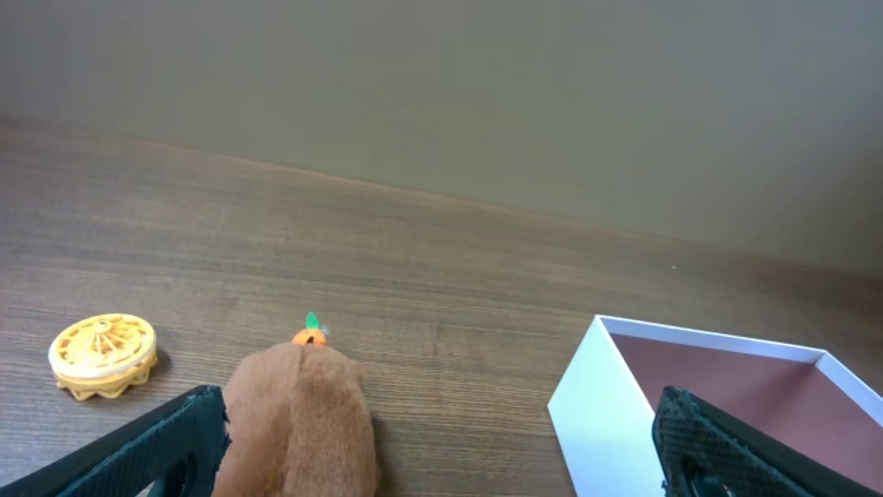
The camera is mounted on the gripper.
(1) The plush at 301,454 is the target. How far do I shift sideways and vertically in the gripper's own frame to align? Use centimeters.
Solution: left 5.7 centimetres, down 8.2 centimetres
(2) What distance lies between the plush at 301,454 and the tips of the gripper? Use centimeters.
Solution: 11.4 centimetres
